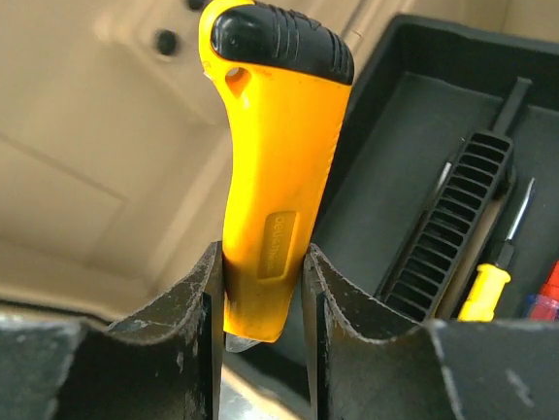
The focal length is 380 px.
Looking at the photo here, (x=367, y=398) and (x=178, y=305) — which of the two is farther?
(x=178, y=305)

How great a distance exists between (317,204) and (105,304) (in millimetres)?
150

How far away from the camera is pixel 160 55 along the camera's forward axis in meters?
0.190

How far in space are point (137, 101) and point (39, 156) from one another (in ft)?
0.191

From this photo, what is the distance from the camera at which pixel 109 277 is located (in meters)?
0.236

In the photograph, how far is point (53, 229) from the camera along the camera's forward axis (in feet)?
0.655

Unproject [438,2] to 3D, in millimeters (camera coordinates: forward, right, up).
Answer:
(349, 146, 191)

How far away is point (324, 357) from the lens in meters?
0.101

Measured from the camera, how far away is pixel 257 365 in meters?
0.239

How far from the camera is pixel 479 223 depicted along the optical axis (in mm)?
238

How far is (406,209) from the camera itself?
0.929ft

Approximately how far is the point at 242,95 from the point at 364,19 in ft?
0.802

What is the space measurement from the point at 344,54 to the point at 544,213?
228 millimetres

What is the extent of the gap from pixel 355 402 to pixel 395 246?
0.221 meters

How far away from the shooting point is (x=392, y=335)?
2.66 inches

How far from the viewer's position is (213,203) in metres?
0.271

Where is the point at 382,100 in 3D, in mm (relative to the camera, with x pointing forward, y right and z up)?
(306, 83, 88)

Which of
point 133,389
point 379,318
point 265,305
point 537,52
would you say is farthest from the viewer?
point 537,52

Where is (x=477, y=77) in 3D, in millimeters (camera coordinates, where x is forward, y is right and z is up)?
(283, 147, 98)

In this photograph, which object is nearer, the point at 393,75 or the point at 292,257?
the point at 292,257

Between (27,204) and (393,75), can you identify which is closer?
(27,204)

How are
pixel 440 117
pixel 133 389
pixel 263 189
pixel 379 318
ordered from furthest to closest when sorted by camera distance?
pixel 440 117 → pixel 263 189 → pixel 379 318 → pixel 133 389

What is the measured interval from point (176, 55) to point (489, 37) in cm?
20.8
